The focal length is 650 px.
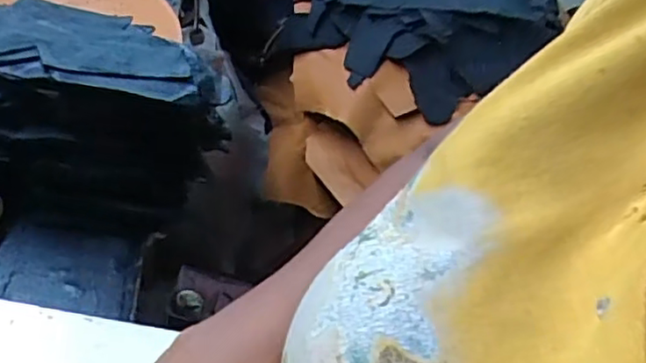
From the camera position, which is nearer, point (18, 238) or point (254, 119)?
point (18, 238)

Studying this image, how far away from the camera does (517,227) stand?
0.643ft

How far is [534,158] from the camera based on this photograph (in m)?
0.203

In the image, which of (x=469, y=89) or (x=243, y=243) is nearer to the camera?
(x=469, y=89)

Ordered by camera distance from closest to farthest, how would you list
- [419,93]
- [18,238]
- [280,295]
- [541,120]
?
[541,120] < [280,295] < [18,238] < [419,93]

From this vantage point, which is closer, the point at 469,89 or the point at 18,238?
the point at 18,238

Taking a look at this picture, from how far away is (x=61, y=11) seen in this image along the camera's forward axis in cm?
41.7

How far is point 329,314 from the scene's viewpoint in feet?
0.719

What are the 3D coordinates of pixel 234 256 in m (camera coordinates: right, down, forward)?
(-0.178, 0.148, 1.277)

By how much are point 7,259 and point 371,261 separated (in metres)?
0.262

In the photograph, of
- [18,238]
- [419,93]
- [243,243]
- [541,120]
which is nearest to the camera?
[541,120]

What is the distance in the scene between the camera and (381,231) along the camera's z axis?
9.39 inches

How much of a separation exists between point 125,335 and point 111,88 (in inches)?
5.30

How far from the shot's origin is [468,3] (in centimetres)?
103.9

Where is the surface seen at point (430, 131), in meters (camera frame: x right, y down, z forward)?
(0.153, -0.075, 1.018)

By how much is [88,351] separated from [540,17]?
0.912 m

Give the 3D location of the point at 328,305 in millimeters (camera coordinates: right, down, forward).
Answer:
(1, 41, 222)

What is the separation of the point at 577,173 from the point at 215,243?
1096mm

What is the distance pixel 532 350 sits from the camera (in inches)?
7.20

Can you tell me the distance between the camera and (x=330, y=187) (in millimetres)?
1067

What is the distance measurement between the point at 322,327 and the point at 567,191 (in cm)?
8.4

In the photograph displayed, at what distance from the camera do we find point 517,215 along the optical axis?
7.80 inches
